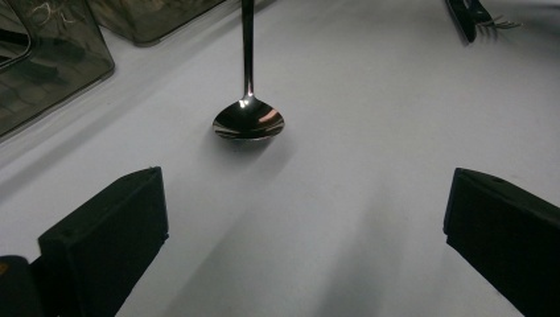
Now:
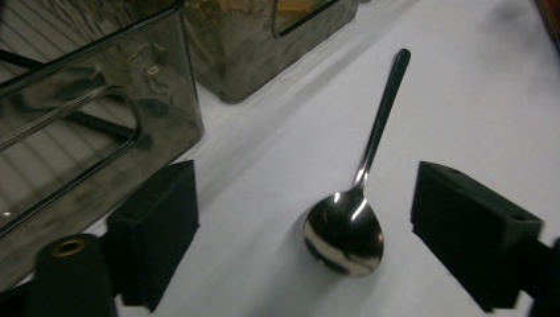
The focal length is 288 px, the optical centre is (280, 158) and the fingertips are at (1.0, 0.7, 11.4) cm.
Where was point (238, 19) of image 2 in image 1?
out of view
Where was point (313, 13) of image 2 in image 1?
out of view
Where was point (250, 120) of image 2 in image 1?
[161, 58]
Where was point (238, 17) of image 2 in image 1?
out of view
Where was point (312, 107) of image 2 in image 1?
[219, 45]
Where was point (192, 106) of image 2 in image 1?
[98, 45]
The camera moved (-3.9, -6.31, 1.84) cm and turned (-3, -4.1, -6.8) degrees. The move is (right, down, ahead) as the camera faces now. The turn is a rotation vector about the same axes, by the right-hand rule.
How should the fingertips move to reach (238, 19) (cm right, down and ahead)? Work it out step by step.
Match in image 1: out of view, so can't triangulate
Estimated depth ≈ 13.4 cm
Right of the camera = (x − centre x) × depth / focal length = (238 − 280) × 13.4 / 288 = -2.0 cm
Down from the camera = (y − centre y) × depth / focal length = (19 − 158) × 13.4 / 288 = -6.5 cm
From the fingertips = (right, down, depth) − fingertips = (-2.0, -6.5, 13.4) − (1.0, 0.7, 11.4) = (-3.0, -7.2, 2.0) cm
If I closed now, would that point be between the fingertips? no
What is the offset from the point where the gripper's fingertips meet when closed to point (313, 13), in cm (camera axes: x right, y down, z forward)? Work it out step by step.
Match in image 1: out of view, so can't triangulate
Estimated depth ≈ 18.8 cm
Right of the camera = (x − centre x) × depth / focal length = (313 − 280) × 18.8 / 288 = 2.2 cm
Down from the camera = (y − centre y) × depth / focal length = (13 − 158) × 18.8 / 288 = -9.5 cm
From the fingertips = (right, down, depth) − fingertips = (2.2, -9.5, 18.8) − (1.0, 0.7, 11.4) = (1.2, -10.2, 7.4) cm
If I closed now, would that point be between the fingertips? no
